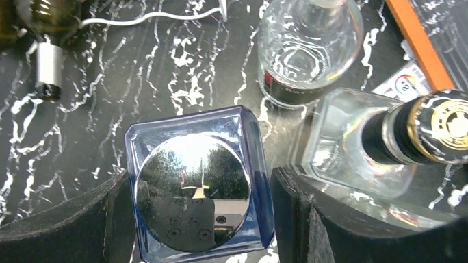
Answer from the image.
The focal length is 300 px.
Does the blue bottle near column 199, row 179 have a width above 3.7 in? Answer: no
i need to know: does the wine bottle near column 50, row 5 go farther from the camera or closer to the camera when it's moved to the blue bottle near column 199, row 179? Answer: closer
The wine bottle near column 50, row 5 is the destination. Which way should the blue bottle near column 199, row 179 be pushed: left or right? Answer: left
